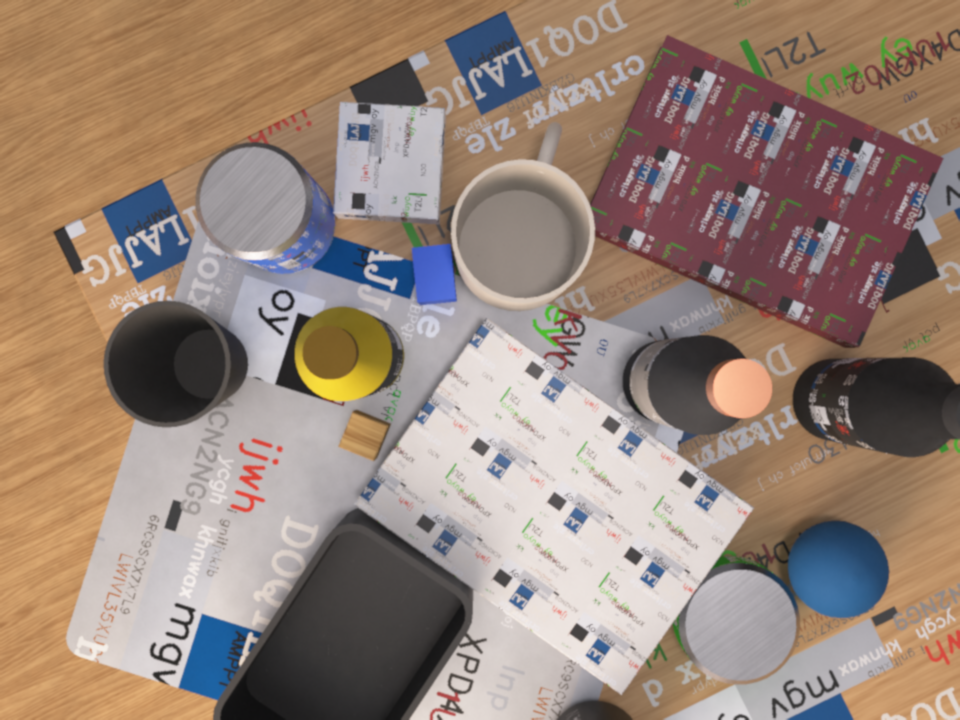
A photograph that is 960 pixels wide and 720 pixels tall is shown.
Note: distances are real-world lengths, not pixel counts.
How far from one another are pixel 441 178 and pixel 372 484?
0.222 metres

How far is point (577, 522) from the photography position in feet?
2.323

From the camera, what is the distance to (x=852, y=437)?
66.5 cm

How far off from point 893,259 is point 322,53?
3.009 ft

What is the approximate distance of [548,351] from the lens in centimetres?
76.5

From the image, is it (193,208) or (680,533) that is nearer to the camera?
(680,533)

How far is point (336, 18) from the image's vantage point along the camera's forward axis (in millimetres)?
1423

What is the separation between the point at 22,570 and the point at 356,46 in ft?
2.754

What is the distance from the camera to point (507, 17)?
0.767 m

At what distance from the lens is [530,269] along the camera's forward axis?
2.499ft

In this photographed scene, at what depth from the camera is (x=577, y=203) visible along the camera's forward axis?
687 millimetres

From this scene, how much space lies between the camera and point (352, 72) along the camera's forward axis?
142.2 cm

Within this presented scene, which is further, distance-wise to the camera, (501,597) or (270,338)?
(270,338)

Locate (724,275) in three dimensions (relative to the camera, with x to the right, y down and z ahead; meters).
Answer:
(0.171, -0.059, 0.737)

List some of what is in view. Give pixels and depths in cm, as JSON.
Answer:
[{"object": "ball", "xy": [838, 569], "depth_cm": 70.0}, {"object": "cube", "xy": [364, 435], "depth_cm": 73.8}]

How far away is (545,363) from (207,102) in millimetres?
896

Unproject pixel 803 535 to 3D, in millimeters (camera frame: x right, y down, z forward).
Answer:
(225, 122, 732)

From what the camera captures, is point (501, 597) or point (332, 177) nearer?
point (501, 597)
